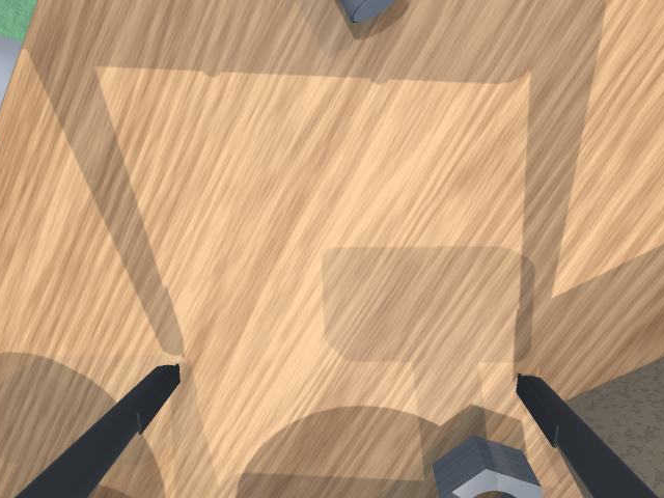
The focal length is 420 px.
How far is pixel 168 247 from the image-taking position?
0.371ft

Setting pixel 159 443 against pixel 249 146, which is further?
pixel 159 443

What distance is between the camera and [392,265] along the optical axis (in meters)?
0.109

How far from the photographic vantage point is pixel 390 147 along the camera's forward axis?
10.3 cm

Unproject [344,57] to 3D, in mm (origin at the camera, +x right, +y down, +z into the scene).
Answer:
(3, -46, 99)

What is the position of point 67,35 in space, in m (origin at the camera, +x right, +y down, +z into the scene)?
(-0.064, -0.052, 0.104)

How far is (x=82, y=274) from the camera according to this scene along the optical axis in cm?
11.7

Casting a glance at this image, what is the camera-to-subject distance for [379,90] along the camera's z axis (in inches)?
3.94

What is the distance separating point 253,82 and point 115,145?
0.129 ft

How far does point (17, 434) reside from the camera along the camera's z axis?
0.130m

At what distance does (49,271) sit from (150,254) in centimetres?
3.0

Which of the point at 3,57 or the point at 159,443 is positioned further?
the point at 3,57

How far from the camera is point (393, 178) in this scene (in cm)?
10.4

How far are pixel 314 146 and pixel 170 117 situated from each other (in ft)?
0.121

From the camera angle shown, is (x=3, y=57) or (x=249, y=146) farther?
(x=3, y=57)

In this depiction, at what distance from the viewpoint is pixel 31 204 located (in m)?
0.114

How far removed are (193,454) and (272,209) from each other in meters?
0.078
